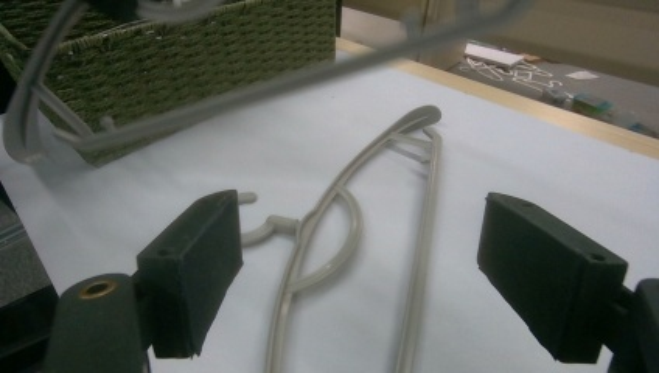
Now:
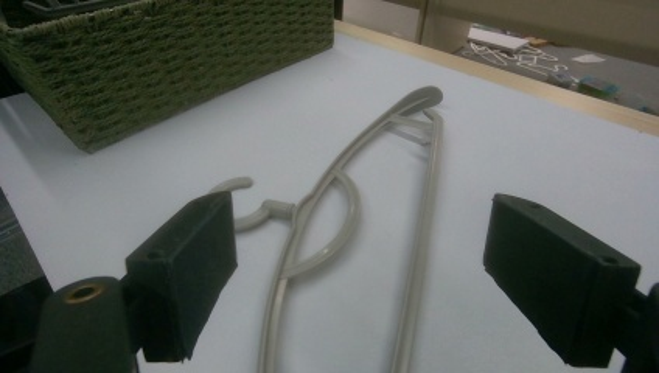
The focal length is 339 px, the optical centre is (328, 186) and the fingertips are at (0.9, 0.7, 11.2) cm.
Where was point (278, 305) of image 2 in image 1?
[284, 316]
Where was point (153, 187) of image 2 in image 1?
[159, 200]
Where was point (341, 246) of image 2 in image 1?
[343, 261]
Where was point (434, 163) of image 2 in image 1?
[433, 181]
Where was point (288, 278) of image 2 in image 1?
[292, 293]
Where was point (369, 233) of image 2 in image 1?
[370, 249]
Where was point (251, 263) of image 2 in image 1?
[256, 278]
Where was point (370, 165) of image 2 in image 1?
[371, 182]
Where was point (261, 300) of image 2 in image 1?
[266, 314]
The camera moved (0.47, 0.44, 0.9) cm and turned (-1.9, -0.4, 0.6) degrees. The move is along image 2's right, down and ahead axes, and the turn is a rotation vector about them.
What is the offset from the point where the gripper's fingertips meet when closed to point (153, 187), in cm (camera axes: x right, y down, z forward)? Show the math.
Same point in image 1: (159, 200)
Lens distortion: small
Corrected for the turn = (159, 200) rotated by (1.9, 0.4, -0.6) degrees = (162, 190)
Parallax in x = 162 - 153 = 9 px, too small to triangulate
Depth by eye ≈ 30.8 cm
Right of the camera ≈ -16.1 cm
Down from the camera ≈ 0.1 cm
From the fingertips = (right, down, depth) - fingertips = (-16.1, 0.1, 30.8) - (0.9, 0.7, 11.2) = (-17.0, -0.6, 19.6) cm
Is that point where the fingertips would close? no
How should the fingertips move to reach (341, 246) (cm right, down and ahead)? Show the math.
Same point in image 1: (343, 261)
Lens distortion: small
Corrected for the turn = (343, 261) rotated by (1.9, 0.4, -0.6) degrees = (346, 249)
Parallax in x = 346 - 341 = 5 px, too small to triangulate
Depth by eye ≈ 25.2 cm
Right of the camera = (x - centre x) * depth / focal length = (341 - 328) * 25.2 / 339 = 1.0 cm
Down from the camera = (y - centre y) * depth / focal length = (246 - 186) * 25.2 / 339 = 4.5 cm
From the fingertips = (right, down, depth) - fingertips = (1.0, 4.5, 25.2) - (0.9, 0.7, 11.2) = (0.1, 3.8, 14.0) cm
Is that point where the fingertips would close? no
